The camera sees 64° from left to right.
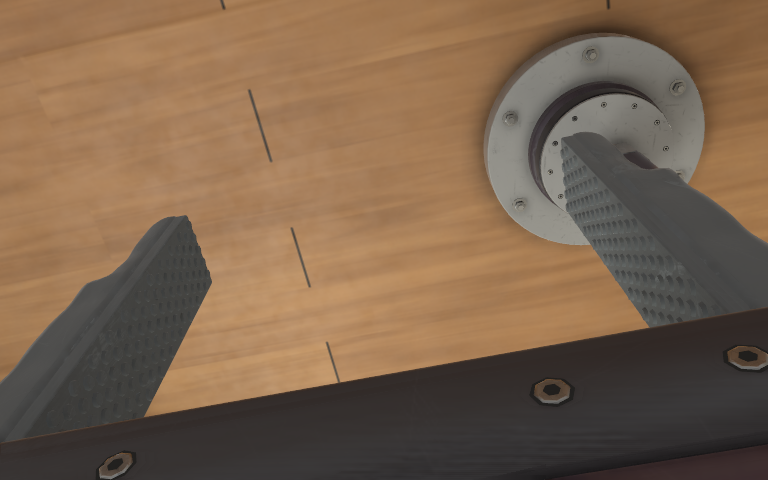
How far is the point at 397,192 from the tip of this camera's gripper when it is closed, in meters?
0.936

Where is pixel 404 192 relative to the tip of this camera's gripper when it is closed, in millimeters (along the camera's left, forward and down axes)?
(-39, 933, -78)

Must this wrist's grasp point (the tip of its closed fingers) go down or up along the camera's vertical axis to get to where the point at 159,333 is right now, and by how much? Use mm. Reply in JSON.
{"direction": "down", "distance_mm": 31}

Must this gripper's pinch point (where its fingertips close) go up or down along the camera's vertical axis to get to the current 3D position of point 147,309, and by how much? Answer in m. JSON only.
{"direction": "down", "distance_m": 0.025}

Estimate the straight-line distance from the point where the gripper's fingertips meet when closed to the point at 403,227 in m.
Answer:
0.963

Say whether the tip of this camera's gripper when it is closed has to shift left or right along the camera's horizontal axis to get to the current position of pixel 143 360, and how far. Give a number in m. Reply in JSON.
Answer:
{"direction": "left", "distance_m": 0.053}

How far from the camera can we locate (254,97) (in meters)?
1.046

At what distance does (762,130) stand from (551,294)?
462mm

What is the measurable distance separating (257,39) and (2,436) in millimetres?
984

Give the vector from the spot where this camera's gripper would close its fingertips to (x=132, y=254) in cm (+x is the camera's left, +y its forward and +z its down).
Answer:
(6.5, -2.1, 1.2)

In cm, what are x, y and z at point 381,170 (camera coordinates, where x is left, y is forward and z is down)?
(0.4, 110.1, -12.4)

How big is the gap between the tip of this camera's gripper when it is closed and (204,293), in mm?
57

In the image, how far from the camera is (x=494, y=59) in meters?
1.019

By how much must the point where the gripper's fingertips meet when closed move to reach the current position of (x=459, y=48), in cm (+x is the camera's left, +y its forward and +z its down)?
(-12.5, 82.6, -30.5)

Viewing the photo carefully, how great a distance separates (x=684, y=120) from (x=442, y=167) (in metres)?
0.403

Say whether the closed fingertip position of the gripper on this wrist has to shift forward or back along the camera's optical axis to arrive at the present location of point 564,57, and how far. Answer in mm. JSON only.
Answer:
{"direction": "forward", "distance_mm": 787}

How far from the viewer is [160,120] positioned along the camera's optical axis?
1063mm

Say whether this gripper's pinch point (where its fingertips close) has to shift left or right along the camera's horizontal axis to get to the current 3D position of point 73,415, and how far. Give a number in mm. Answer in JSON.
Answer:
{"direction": "left", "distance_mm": 55}

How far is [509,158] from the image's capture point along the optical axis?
1.043 metres

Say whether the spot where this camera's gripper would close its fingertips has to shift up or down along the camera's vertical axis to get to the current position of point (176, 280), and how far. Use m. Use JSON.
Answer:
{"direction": "down", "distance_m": 0.019}
